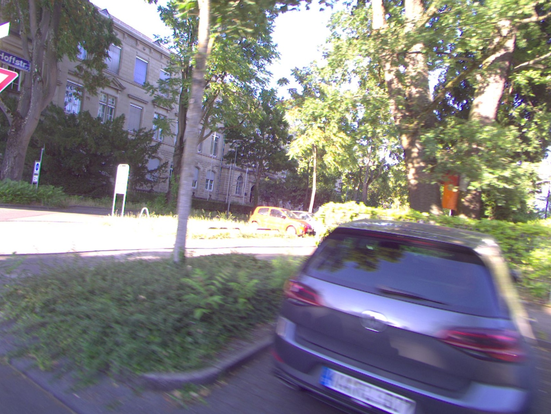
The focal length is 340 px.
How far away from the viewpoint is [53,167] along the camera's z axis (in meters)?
22.7

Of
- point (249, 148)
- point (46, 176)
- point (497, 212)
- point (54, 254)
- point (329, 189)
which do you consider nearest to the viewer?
point (54, 254)

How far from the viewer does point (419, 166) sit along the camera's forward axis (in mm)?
10749

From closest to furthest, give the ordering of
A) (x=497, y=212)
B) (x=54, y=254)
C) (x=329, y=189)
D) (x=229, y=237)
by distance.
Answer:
(x=54, y=254), (x=229, y=237), (x=497, y=212), (x=329, y=189)

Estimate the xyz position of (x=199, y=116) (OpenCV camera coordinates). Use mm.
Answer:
(-980, -1120, 4478)

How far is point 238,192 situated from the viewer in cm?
5277

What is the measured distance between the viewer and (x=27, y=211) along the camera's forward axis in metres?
15.2

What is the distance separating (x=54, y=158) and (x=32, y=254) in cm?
2007

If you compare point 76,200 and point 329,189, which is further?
point 329,189

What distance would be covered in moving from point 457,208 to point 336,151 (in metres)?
10.4

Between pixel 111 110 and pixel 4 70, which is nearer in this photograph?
pixel 4 70

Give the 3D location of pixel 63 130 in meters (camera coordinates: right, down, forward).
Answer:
(-13.49, -4.66, 22.51)

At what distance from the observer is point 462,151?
837cm

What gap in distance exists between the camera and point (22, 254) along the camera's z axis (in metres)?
6.79

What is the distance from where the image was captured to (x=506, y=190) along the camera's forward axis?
33.1 feet

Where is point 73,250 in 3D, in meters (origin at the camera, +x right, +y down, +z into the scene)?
(-4.41, 0.92, 7.62)

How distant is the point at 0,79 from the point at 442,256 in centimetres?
744

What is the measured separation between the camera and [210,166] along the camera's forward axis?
160 ft

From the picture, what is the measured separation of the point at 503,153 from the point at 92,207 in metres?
21.7

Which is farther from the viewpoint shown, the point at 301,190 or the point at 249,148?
the point at 301,190

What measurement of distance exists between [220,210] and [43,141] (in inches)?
654

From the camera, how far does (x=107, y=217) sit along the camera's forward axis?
1733 centimetres

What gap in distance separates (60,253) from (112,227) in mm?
6131
